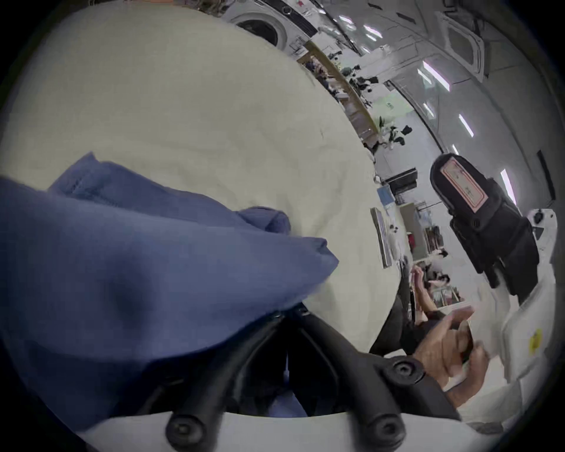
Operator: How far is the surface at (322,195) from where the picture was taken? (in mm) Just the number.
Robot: 218
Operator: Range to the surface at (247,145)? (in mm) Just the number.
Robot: 141
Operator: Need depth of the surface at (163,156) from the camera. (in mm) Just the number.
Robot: 81
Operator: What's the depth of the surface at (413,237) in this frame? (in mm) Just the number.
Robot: 2746
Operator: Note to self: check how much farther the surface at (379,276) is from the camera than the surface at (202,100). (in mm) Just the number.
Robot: 213
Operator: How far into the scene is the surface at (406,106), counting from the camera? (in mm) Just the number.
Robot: 2995
